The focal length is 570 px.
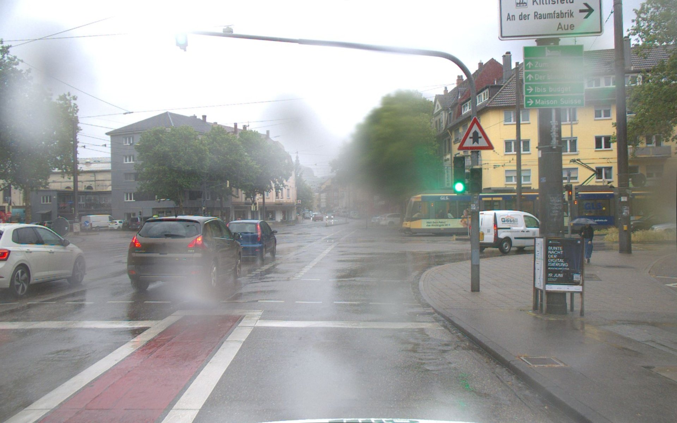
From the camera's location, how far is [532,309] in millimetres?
10231

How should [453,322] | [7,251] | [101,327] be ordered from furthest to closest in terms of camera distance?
[7,251], [453,322], [101,327]

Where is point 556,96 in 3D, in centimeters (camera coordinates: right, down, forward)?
(354, -177, 947)

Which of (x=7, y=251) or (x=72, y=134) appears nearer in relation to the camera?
(x=7, y=251)

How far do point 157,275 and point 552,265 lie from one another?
7491 millimetres

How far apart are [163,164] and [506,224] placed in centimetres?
5849

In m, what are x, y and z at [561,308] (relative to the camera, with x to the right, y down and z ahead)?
(3.58, 1.58, 9.39)

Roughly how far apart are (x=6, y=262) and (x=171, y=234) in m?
3.06

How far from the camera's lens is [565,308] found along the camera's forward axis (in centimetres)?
937

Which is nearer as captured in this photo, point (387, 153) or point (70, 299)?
point (70, 299)

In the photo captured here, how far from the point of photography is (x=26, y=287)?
11219 mm

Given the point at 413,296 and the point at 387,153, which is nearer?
the point at 413,296

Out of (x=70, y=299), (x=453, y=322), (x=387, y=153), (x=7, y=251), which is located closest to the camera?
(x=453, y=322)

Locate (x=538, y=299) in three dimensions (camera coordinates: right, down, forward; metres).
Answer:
(3.50, 1.56, 10.23)

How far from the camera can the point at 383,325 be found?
8.61 metres

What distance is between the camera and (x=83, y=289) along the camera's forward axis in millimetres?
12777

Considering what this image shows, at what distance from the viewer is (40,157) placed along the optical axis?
237 ft

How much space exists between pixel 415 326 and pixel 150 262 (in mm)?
5751

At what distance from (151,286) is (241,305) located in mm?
2310

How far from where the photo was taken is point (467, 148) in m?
12.9

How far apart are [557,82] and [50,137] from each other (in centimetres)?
7535

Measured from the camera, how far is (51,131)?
79.3 meters

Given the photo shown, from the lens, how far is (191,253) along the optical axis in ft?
37.9
